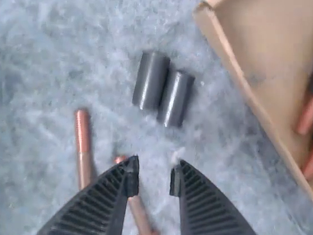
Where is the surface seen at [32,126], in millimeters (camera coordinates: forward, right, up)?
(174, -84, -6)

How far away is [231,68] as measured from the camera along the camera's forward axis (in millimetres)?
142

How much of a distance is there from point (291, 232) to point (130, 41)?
0.182m

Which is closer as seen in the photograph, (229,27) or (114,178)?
(114,178)

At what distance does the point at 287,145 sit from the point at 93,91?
138mm

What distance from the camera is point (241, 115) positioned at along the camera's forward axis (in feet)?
0.566

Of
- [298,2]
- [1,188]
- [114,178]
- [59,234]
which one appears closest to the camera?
[59,234]

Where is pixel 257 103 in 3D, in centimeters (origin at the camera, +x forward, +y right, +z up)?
(13.1, 5.3, 0.7)

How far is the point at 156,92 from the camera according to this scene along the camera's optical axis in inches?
6.17

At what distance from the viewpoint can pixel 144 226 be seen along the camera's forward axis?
18.5 cm

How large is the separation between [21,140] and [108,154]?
5.9cm

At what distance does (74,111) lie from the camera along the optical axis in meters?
0.172

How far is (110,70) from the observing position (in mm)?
168

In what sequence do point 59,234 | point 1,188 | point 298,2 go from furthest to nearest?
point 1,188 > point 298,2 > point 59,234

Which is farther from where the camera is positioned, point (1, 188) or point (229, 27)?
point (1, 188)

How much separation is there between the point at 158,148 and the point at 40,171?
84mm

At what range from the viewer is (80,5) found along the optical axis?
16.1cm

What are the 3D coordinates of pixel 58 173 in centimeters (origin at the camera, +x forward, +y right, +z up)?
(18.0, -6.9, -3.9)

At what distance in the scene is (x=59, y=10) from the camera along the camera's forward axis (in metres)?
0.162

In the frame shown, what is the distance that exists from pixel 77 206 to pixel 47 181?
10.3 centimetres

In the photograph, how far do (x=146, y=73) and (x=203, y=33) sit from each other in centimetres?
4.4

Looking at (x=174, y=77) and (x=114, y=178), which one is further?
(x=174, y=77)

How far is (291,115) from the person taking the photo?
0.170m
